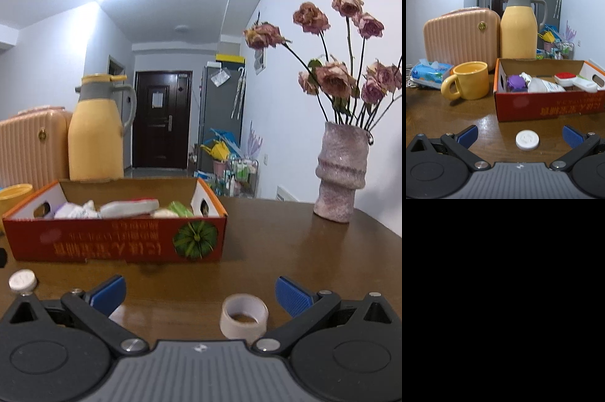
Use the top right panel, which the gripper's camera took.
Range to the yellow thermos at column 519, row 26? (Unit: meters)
0.406 m

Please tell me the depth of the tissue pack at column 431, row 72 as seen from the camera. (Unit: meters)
0.349 m

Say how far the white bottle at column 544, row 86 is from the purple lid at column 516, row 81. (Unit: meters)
0.109 m

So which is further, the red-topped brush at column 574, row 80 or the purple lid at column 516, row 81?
the purple lid

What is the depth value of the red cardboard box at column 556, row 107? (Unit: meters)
0.267 m

